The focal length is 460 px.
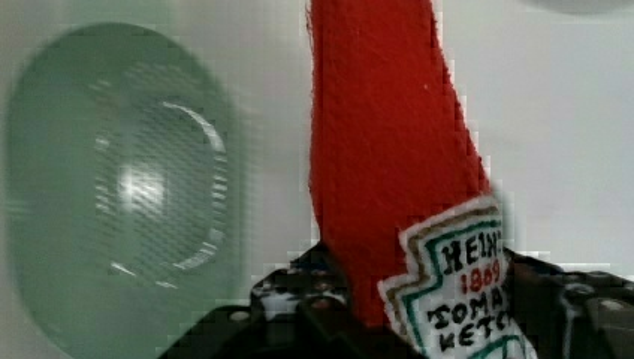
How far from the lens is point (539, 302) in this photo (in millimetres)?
130

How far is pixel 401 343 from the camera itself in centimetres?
8.6

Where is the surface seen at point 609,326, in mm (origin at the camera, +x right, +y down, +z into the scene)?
(60, 32, 97)

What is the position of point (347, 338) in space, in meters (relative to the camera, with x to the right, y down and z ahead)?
(0.004, 0.031, 0.087)

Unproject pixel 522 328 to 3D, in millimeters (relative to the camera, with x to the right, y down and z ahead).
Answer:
(61, 47, 142)

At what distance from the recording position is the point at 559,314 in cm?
11.9

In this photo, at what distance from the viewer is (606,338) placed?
0.09 meters

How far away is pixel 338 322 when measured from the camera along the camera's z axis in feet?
0.33

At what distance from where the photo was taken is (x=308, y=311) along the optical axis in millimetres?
106

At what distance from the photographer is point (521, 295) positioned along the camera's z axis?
5.54 inches

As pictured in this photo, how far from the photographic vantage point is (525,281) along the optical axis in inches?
5.36

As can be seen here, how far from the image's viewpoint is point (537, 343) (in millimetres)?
131
